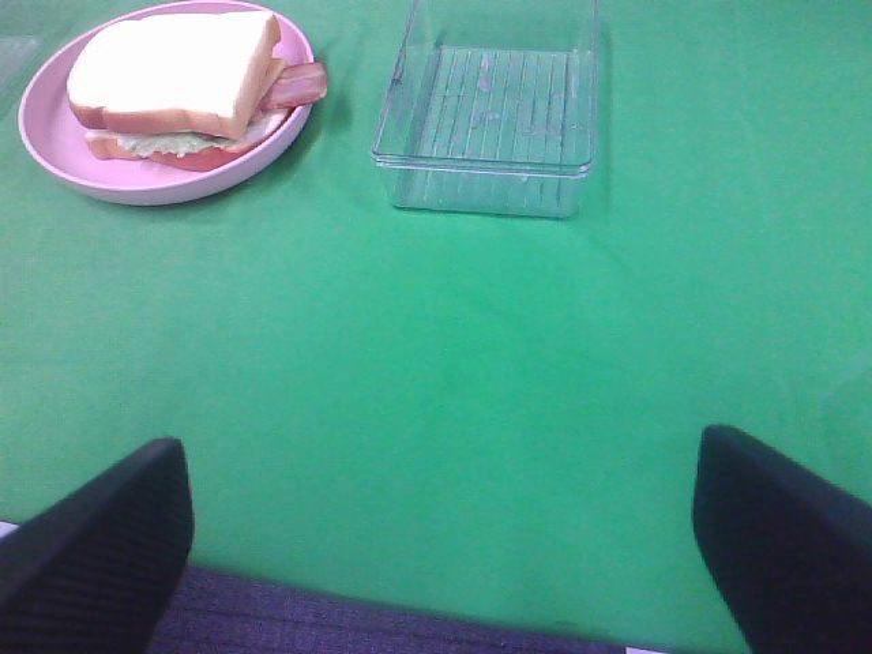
The sandwich lies to the gripper's left.
Aiming the end effector at the sandwich requires, in the camera image, a move up.
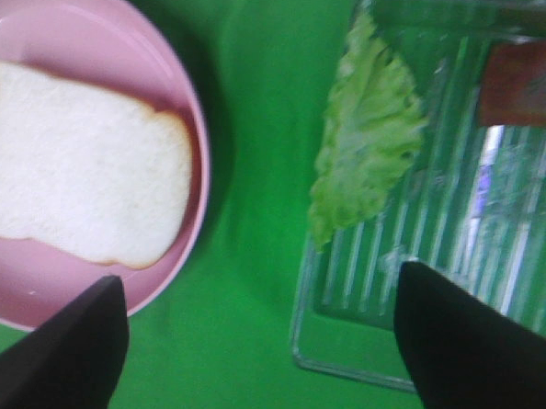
The plate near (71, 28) lies to the gripper's left.
Aiming the end effector at the lettuce requires, in the camera image, a move up.
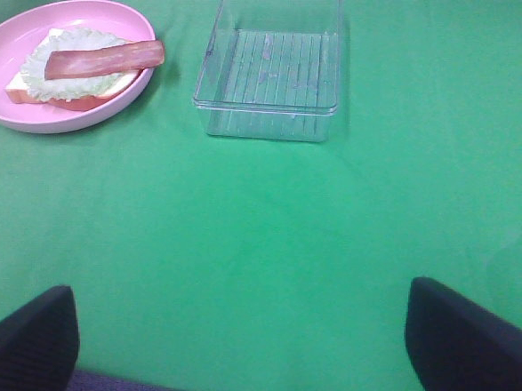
The bread near (17, 89) lies to the gripper's left.
Aiming the end effector at the bread near (17, 89) requires, in the camera image, a move up.
